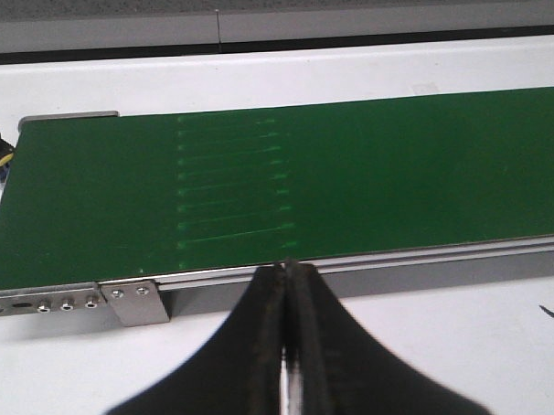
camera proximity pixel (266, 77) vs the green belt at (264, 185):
The green belt at (264, 185)
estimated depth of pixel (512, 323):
35 centimeters
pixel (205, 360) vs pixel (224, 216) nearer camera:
Pixel (205, 360)
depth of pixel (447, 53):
54 centimeters
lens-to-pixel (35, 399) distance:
31 centimeters
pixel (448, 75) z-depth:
51 centimeters
